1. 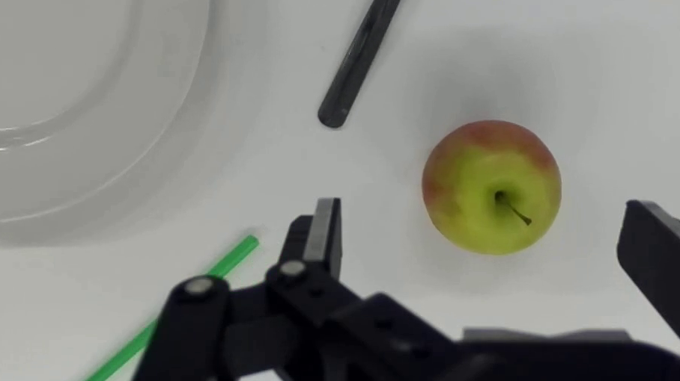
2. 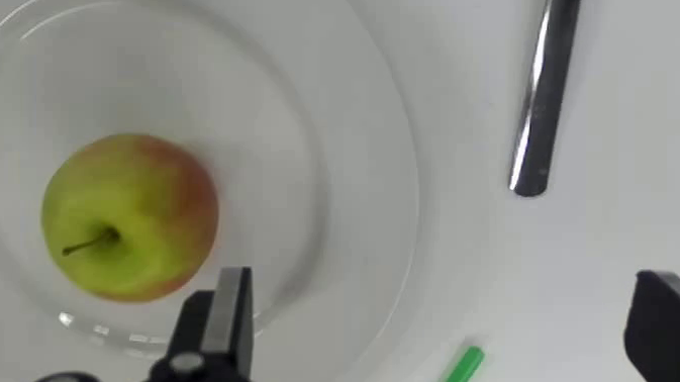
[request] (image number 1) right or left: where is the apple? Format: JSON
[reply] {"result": "right"}
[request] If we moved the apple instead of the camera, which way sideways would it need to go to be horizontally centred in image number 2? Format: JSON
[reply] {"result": "right"}
